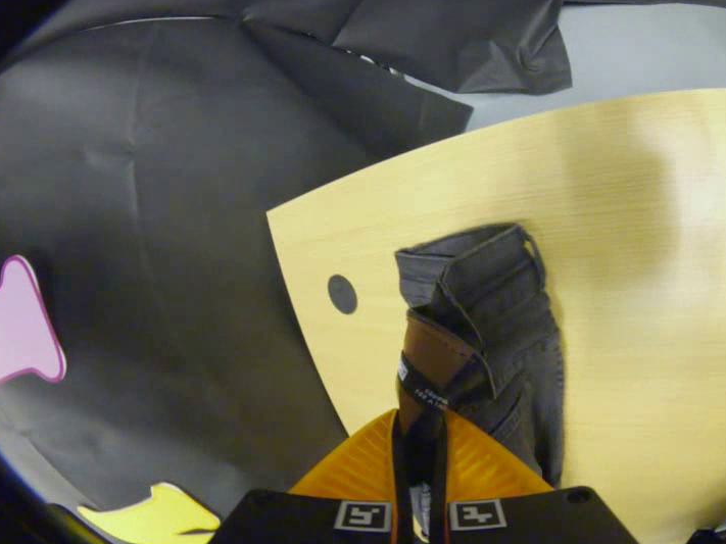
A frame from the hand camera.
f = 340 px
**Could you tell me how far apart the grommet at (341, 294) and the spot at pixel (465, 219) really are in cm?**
21.6 cm.

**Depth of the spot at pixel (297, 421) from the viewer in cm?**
51.6 cm.

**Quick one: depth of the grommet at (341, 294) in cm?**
43.3 cm.

